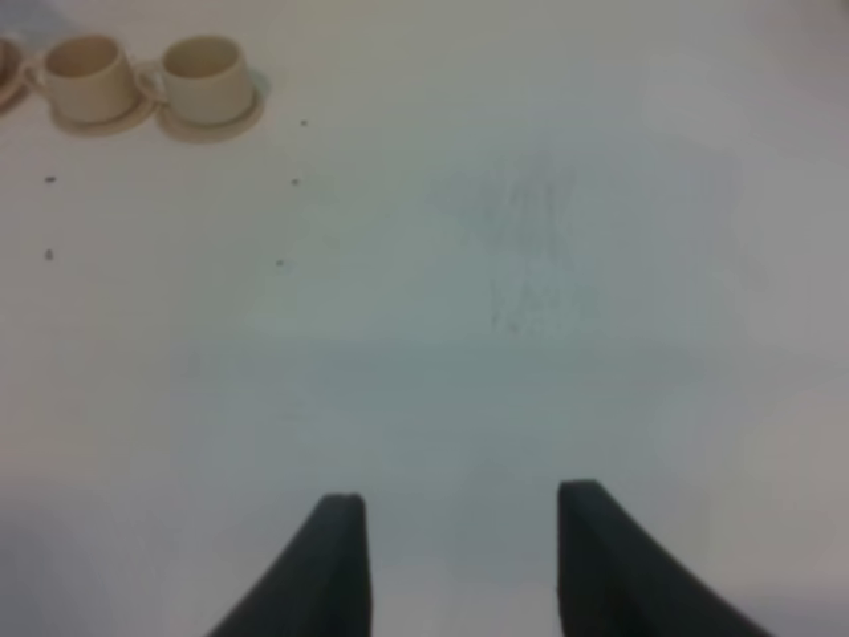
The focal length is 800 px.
gripper aperture needed for the cups in cm? Roughly is fine. Leave out the unit.
=> 5
How far off is the cups from whoever took this picture in cm? Roughly is fine. Leave out the unit.
=> 49
